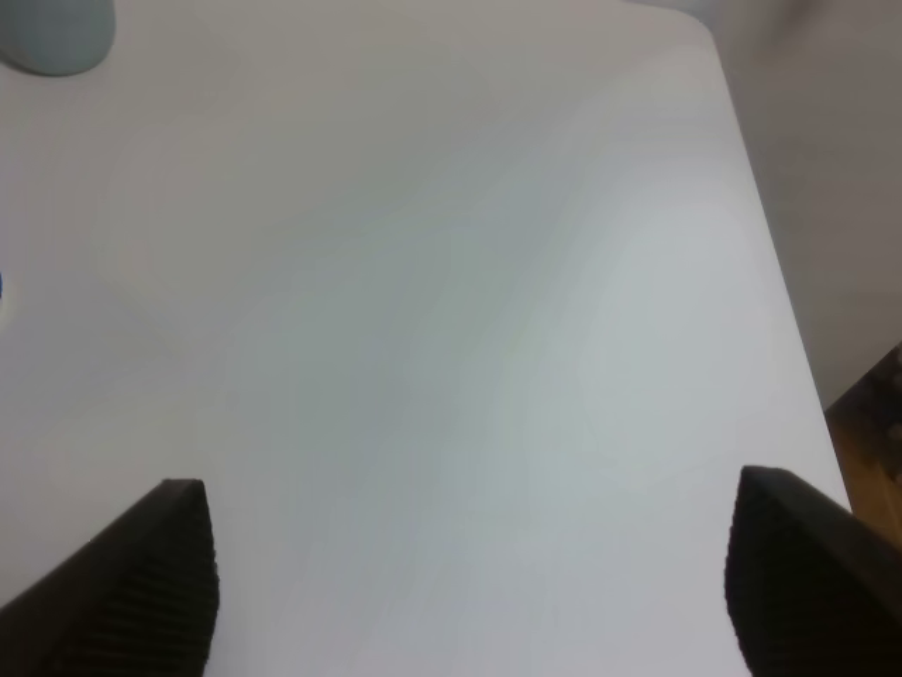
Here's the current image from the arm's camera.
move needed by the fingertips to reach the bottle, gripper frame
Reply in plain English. Travel 8 inches to the left, 2 inches up and 14 inches forward.
